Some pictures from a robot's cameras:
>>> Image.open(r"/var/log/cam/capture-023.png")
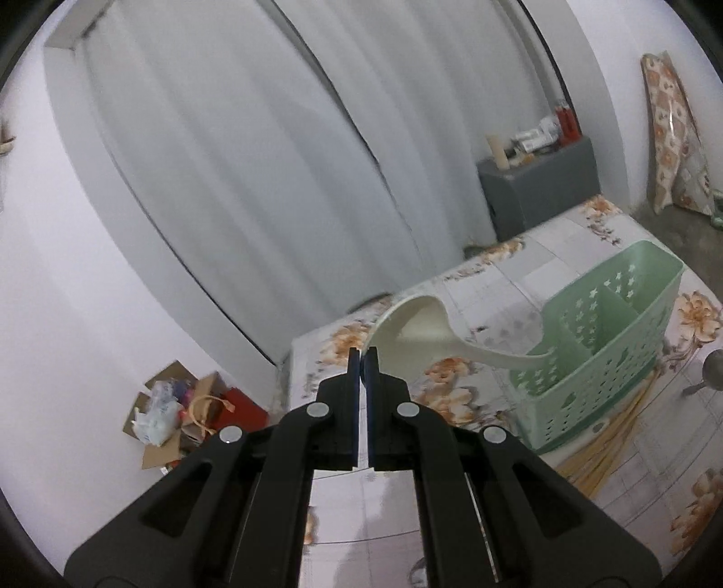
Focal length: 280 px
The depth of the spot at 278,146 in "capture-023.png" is 955 mm.
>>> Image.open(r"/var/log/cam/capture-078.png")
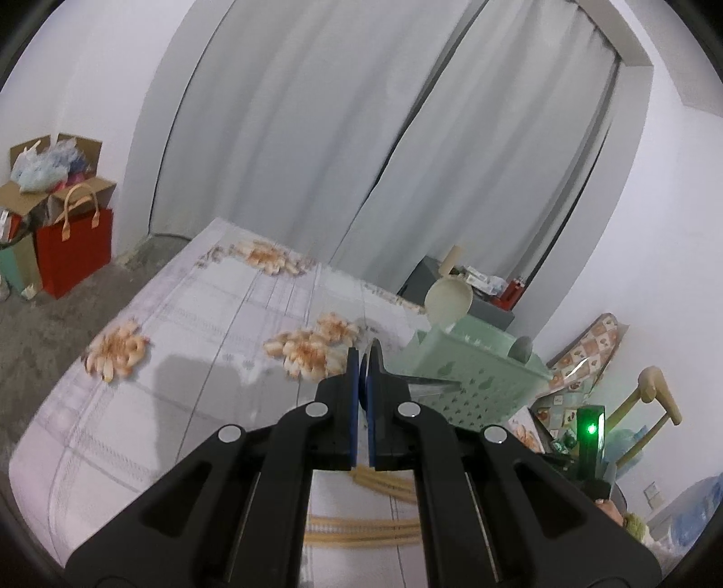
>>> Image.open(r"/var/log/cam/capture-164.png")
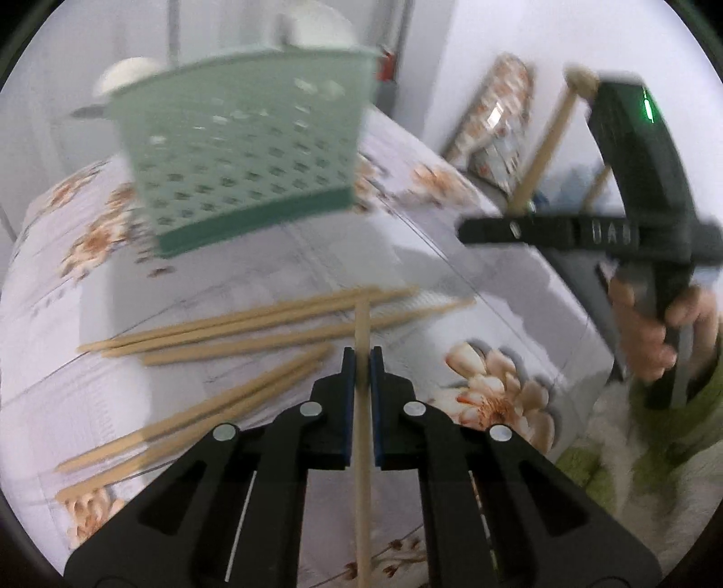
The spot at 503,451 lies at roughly 60 mm from the camera.
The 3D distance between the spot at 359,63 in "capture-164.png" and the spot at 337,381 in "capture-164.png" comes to 194 mm.
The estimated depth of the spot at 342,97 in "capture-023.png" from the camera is 843 mm.
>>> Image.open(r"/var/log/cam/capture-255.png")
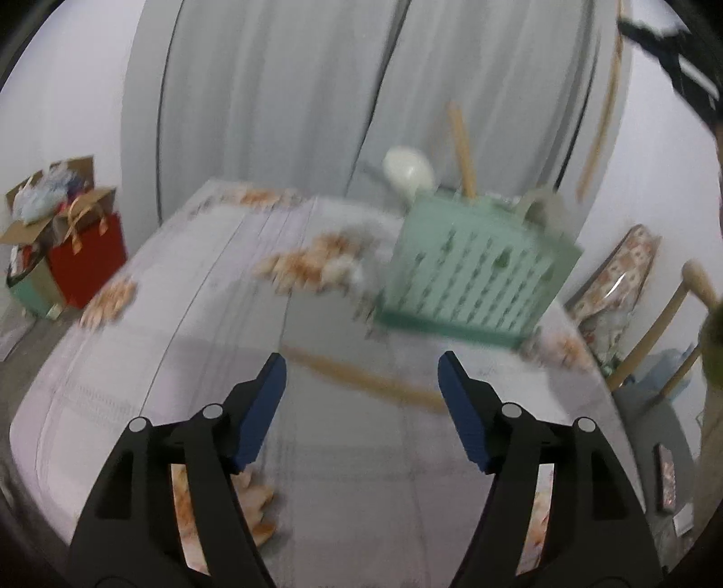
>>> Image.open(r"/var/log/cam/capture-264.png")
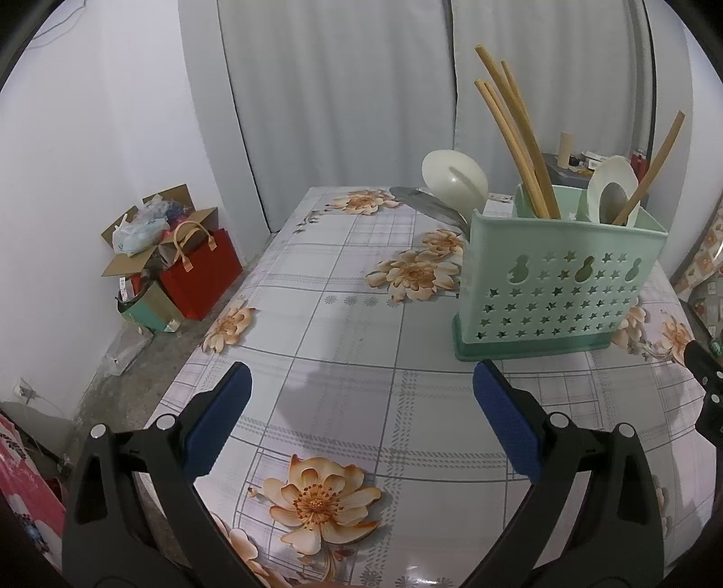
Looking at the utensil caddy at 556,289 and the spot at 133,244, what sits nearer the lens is the utensil caddy at 556,289.
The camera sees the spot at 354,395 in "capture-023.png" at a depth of 88 mm.
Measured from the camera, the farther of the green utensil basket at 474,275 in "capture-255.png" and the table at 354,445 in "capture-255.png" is the green utensil basket.
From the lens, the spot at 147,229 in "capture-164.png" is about 196 mm away.
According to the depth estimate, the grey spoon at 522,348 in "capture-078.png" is 276 mm from the camera.
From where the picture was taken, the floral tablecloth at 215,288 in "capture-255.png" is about 264 mm away.
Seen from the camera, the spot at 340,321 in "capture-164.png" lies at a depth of 176 mm.
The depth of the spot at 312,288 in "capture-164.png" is 187 mm.
